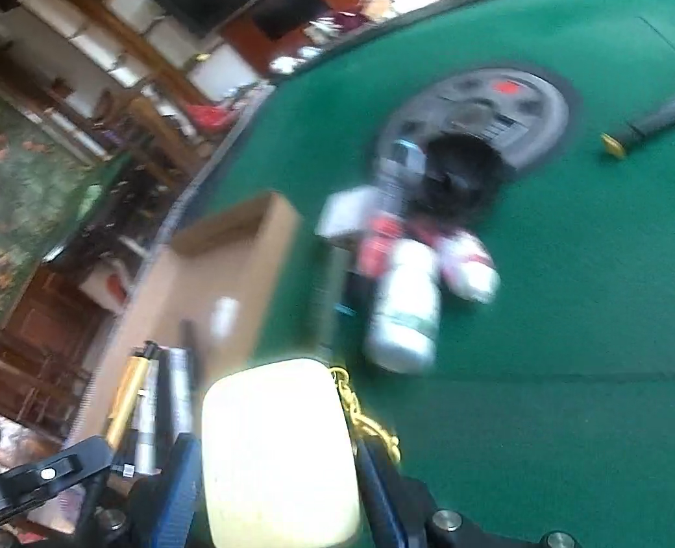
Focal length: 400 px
what is distance between the spot at (304, 517) and the flat block at (280, 458)
Use centimetres. Tell me briefly. -> Roughly 1.7 centimetres in a straight line.
The spot at (198, 287) closer than the flat block at (280, 458)? Yes or no? -> No.
In terms of depth, which comes first from the camera: the spot at (304, 517) or the spot at (132, 56)? Answer in a sentence. -> The spot at (304, 517) is the nearer one.
